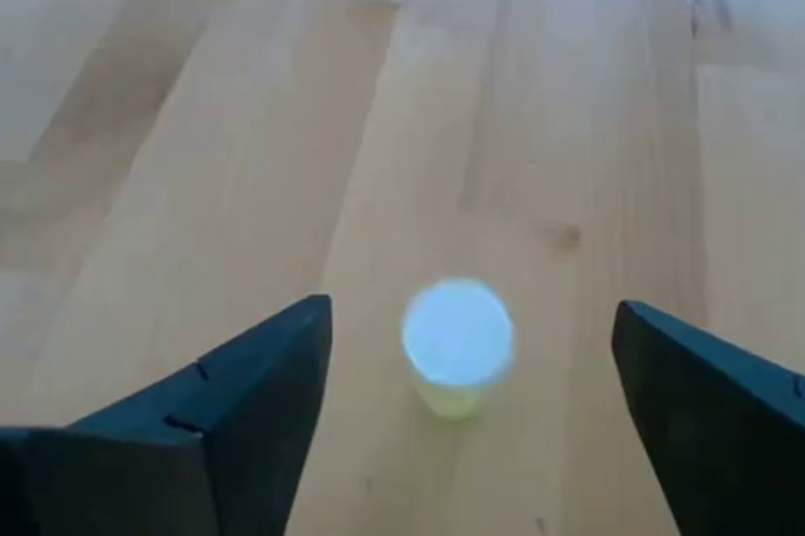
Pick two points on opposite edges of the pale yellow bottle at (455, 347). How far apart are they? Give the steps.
Physical size ≈ 2.7 cm
Opposite edges: (411, 370), (511, 320)
Size in pixels = sqrt((511 - 411)^2 + (370 - 320)^2) = 112 px
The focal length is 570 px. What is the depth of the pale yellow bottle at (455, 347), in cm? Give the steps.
Depth = focal length * physical size / size in pixels = 570 * 2.7 / 112 = 13.7 cm
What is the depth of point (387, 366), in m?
0.197
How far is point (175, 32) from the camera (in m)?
0.280
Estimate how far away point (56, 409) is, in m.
0.193
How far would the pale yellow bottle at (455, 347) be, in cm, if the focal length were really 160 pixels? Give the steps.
Depth = focal length * physical size / size in pixels = 160 * 2.7 / 112 = 3.9 cm
